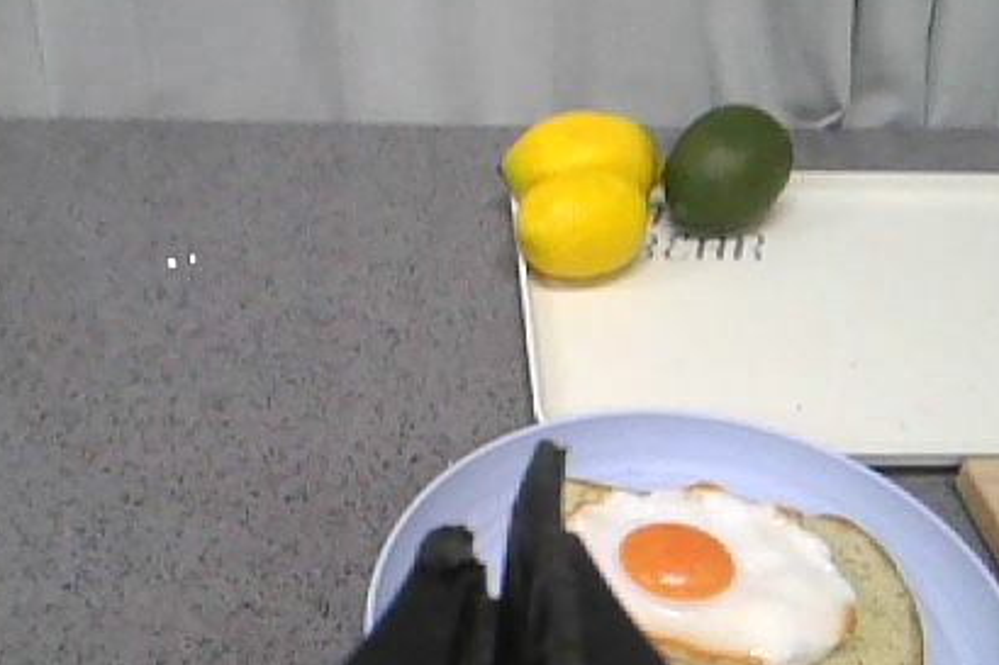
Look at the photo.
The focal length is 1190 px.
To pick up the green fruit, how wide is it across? Around 0.064 meters, I'd say.
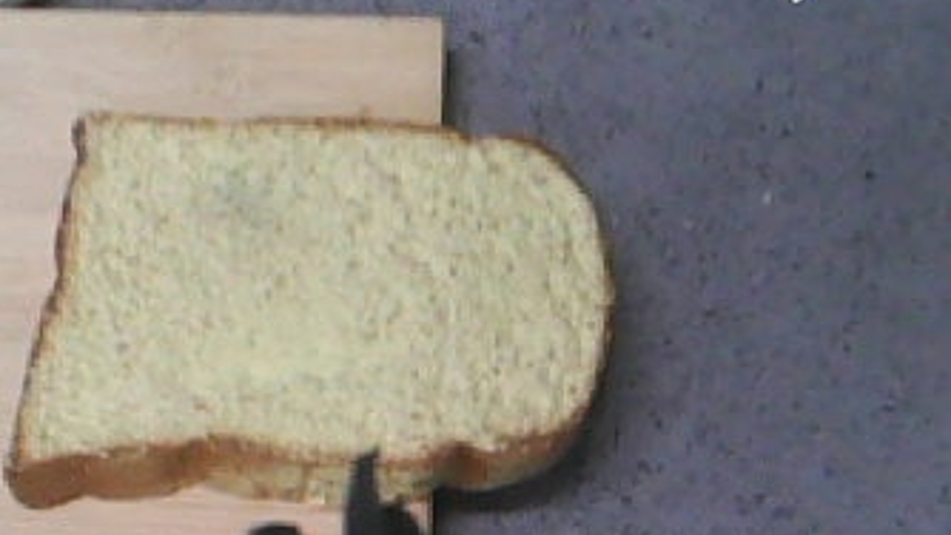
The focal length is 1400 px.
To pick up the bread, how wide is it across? Around 0.139 meters, I'd say.
